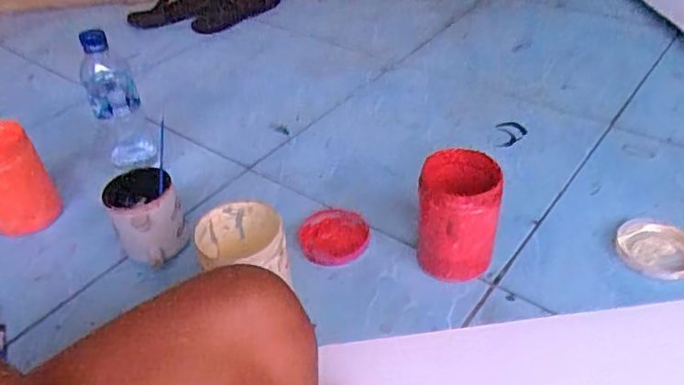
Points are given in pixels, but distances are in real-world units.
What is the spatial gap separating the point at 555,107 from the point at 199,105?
1.991ft

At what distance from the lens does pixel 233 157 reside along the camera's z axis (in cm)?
89.0

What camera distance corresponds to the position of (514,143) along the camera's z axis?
0.858 m

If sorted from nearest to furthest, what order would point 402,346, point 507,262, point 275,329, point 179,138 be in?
1. point 275,329
2. point 402,346
3. point 507,262
4. point 179,138

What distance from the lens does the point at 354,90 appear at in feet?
3.111

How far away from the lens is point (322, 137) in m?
0.882

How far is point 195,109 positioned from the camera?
1003mm

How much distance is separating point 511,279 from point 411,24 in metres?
0.666

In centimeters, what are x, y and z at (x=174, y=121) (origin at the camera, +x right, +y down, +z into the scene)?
(-28.5, -12.1, 96.8)

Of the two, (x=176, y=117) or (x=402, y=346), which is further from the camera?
(x=176, y=117)

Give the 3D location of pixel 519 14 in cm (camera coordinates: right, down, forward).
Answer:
(37.7, -37.9, 120.6)

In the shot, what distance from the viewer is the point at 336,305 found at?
2.104 feet

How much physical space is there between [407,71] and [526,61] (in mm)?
244

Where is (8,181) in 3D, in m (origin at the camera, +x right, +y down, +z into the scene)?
(-0.404, -0.013, 0.688)

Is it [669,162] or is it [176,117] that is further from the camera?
[176,117]

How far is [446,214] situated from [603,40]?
71.2cm

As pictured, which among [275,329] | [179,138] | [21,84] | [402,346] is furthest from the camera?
[21,84]

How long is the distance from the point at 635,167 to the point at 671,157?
56 mm

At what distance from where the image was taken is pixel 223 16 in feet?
4.304

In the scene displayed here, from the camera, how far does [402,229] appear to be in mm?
734

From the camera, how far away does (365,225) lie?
2.363 feet

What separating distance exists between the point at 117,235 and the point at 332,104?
40.3 cm

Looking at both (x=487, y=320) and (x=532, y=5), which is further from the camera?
(x=532, y=5)
